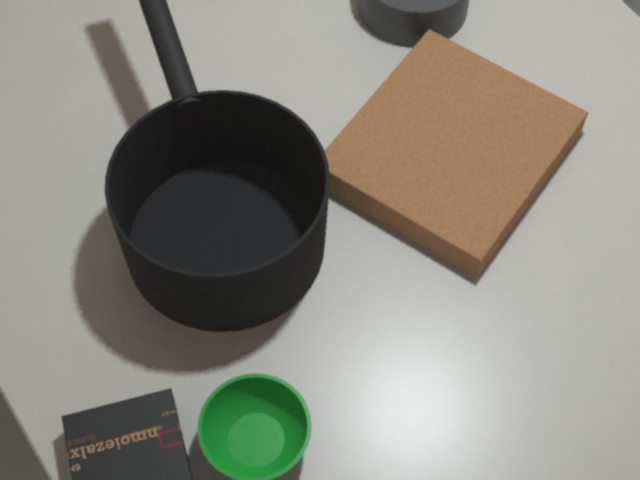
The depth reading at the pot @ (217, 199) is 36 inches.
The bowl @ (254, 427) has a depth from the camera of 32 inches.
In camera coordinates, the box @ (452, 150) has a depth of 36 inches.
